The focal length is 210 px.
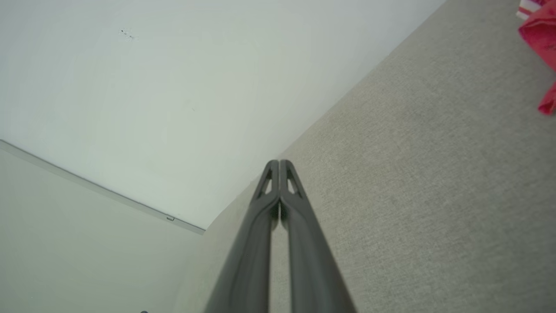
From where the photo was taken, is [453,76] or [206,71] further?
[206,71]

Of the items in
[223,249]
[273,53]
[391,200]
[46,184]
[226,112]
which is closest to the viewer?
[391,200]

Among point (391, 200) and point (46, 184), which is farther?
point (46, 184)

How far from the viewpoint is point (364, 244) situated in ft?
0.691

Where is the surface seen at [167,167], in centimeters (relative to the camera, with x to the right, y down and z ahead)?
(-45.0, 5.6, 87.1)

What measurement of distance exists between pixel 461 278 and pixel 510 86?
169 mm

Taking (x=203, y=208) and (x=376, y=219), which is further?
(x=203, y=208)

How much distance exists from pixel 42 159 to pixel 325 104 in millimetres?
1249

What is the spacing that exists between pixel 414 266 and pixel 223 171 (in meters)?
0.758

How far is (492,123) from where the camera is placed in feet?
0.569

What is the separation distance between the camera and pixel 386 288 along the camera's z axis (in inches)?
6.96

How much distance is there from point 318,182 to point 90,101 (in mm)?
844

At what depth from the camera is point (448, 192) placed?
0.174m

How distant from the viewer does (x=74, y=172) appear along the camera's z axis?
3.113 ft

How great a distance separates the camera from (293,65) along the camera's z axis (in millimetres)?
589

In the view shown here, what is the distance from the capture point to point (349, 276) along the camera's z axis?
20.7cm

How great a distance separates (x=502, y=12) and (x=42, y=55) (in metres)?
1.090

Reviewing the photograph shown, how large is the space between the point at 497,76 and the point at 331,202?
8.37 inches

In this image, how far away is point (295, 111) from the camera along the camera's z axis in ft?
2.195

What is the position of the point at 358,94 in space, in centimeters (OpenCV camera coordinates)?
(15.0, -11.0, 38.9)

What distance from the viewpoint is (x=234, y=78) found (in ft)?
2.047

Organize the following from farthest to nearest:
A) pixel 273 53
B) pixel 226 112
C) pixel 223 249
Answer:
pixel 226 112, pixel 273 53, pixel 223 249

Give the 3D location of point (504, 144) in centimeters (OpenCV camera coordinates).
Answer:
(17.9, -0.8, 15.9)
